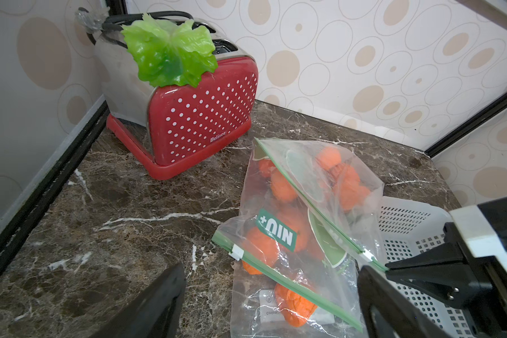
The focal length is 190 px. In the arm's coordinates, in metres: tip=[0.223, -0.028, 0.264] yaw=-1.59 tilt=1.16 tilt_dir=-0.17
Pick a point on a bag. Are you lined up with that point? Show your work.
Bag: pixel (258, 320)
Going straight down, the gripper lands at: (213, 310)
Error right in the picture ≈ 0.072 m
Error up in the picture ≈ -0.012 m
Picture right, in the arm's axes = (cos(yaw), sin(yaw)) = (cos(-1.59), sin(-1.59)) = (-0.019, -1.000)
Picture up, in the arm's axes = (-sin(yaw), cos(yaw)) = (1.000, -0.019)
Move = error right × picture right + error up × picture up = 0.072 × (-0.019, -1.000) + (-0.012) × (1.000, -0.019) = (-0.013, -0.072) m
Target = tip + move = (0.223, -0.028) + (-0.013, -0.072) = (0.210, -0.100) m
Length of the move = √((-0.013)² + (-0.072)²) = 0.073 m
Lined up (within 0.02 m)? 0.073 ≥ 0.02, so no
